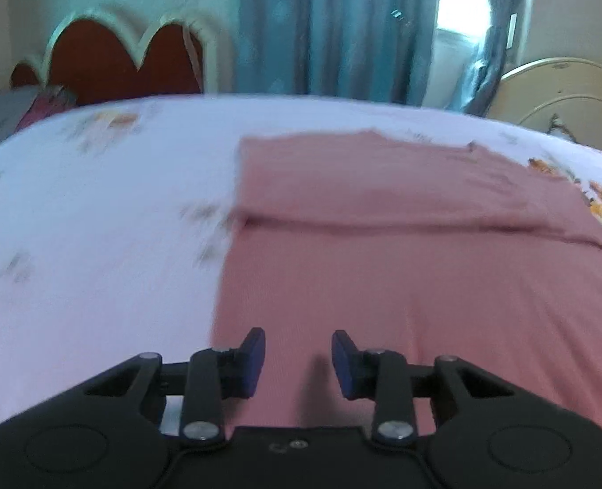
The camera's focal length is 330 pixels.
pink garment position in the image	(418, 277)
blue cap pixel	Not visible.
